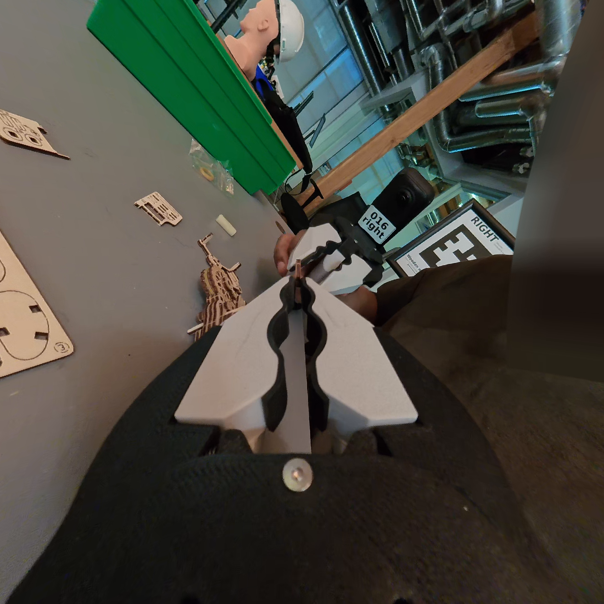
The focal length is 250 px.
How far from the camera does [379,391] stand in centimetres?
7.1

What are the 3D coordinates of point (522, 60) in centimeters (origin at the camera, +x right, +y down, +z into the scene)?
(195.2, -213.6, 224.5)

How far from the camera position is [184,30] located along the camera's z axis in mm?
290

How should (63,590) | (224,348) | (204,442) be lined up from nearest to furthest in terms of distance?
(63,590) < (204,442) < (224,348)

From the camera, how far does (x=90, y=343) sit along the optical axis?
11.5 centimetres

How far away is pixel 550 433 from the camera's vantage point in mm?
191

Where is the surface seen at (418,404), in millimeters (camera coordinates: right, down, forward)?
(31, 27, 68)

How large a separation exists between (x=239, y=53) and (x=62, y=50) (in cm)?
147.1

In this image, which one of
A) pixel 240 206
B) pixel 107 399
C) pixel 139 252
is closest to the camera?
pixel 107 399

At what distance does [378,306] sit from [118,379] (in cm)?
41.1

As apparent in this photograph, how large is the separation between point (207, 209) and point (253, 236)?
8.6 centimetres

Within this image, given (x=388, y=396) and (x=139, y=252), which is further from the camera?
(x=139, y=252)

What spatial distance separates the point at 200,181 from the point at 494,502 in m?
0.366

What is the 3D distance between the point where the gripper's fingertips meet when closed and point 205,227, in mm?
160

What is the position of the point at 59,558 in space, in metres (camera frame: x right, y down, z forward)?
(-0.041, 0.043, 0.043)

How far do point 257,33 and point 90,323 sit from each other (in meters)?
1.737

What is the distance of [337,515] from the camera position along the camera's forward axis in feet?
0.147

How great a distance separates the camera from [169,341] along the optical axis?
0.496 feet

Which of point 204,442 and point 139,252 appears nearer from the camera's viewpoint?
point 204,442

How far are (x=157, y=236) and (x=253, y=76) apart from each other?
168.5cm

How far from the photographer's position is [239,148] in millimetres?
403

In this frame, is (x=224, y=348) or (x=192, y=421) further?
(x=224, y=348)

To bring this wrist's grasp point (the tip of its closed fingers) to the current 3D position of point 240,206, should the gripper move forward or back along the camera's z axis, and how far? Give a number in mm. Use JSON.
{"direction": "forward", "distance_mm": 237}

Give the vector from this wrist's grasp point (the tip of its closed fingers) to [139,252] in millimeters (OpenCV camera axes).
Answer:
(-108, -18, 16)

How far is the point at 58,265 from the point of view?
4.77 inches

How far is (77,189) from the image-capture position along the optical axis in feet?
0.504

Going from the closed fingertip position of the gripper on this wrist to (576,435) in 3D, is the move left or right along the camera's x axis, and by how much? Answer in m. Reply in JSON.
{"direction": "right", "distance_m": 0.199}
